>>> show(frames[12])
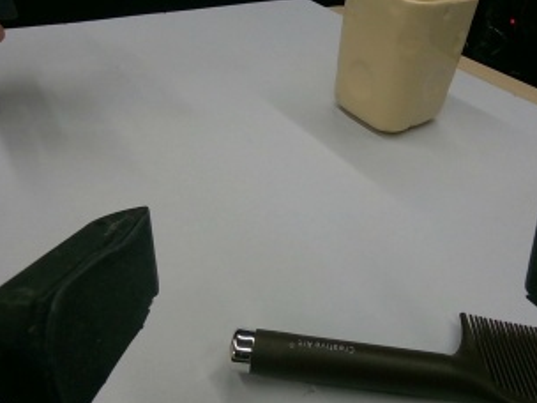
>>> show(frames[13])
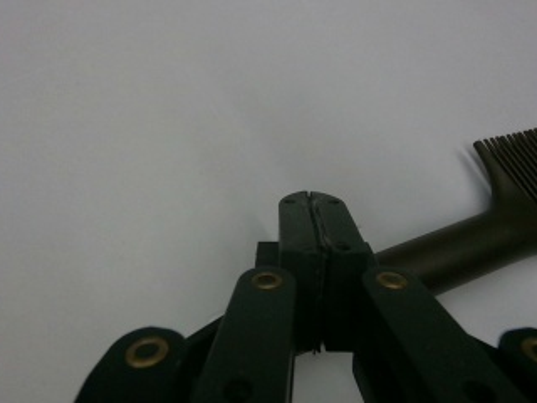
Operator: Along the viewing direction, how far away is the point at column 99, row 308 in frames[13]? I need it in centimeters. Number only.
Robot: 11.7
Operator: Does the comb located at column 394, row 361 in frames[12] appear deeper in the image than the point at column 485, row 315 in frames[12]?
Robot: no
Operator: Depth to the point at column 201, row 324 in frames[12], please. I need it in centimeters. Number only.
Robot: 19.7
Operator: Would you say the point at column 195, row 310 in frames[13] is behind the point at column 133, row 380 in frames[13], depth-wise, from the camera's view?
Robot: yes
